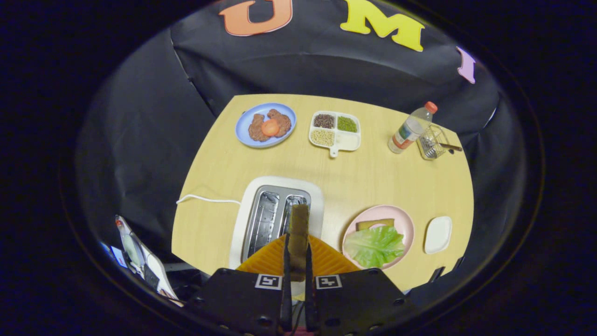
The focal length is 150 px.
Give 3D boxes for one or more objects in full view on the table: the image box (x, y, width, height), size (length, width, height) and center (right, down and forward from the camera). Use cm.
white divided tray: [309, 111, 52, 47]; [17.0, 15.8, 2.2]; [11.2, -11.1, 44.1] cm
blue plate: [236, 103, 61, 45]; [20.9, 19.5, 3.2]; [-10.9, -16.7, 47.0] cm

